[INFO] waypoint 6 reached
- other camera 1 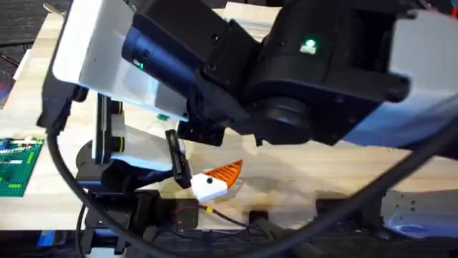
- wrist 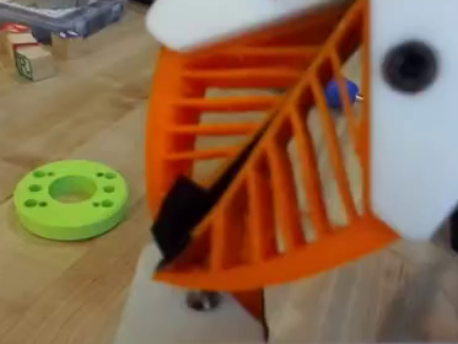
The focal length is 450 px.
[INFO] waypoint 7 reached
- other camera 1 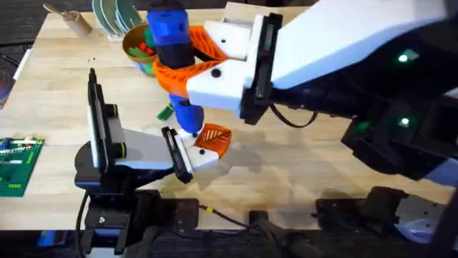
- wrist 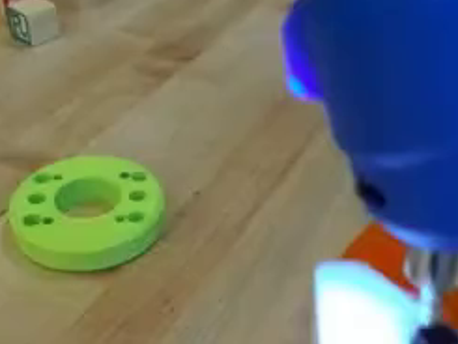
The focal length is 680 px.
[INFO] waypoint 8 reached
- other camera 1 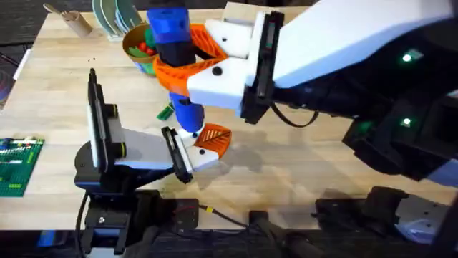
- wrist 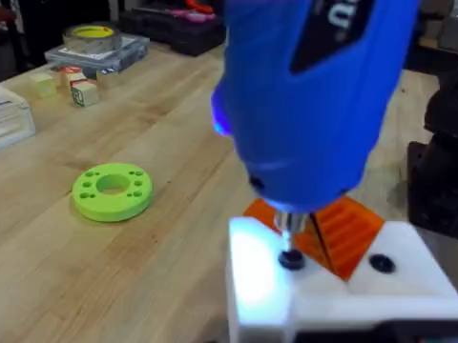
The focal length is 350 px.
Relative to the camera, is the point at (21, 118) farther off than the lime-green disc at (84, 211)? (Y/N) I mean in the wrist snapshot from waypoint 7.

Y.

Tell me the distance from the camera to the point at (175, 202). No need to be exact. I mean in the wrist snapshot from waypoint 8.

41 centimetres.

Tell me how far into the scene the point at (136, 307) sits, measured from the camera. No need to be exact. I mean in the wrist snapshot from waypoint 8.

30 centimetres.

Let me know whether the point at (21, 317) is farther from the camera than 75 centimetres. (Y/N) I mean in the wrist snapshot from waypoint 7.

N.

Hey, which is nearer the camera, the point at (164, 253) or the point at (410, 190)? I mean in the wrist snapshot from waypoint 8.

The point at (164, 253).

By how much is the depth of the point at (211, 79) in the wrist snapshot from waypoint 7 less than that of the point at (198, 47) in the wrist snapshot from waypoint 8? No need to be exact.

24 centimetres.

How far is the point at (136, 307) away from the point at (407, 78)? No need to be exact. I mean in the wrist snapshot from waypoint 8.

78 centimetres.

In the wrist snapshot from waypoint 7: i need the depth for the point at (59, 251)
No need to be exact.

38 centimetres.

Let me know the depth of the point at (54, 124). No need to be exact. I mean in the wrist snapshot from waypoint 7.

51 centimetres.

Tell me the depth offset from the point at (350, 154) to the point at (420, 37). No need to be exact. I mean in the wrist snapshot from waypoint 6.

-43 centimetres.

